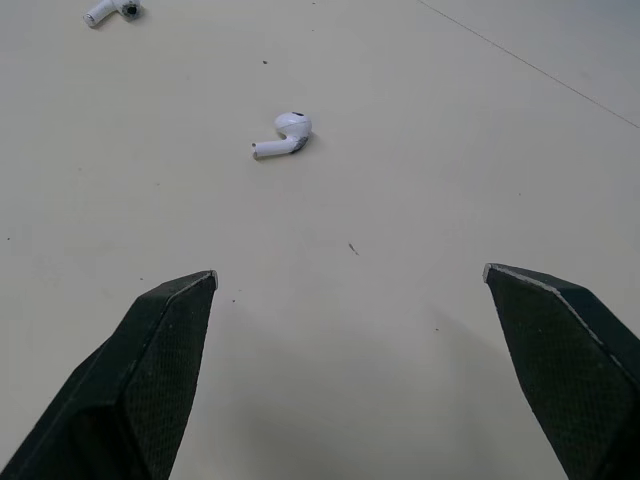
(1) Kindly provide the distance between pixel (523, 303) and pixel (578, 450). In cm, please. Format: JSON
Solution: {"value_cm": 3.0}
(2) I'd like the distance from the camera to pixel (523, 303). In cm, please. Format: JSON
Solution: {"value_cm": 8.6}
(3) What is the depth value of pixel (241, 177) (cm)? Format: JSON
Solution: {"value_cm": 16.4}
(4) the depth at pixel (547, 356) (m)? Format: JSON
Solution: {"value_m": 0.076}
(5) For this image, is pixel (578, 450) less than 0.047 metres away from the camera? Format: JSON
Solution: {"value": false}
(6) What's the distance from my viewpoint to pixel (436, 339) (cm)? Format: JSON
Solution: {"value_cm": 12.2}
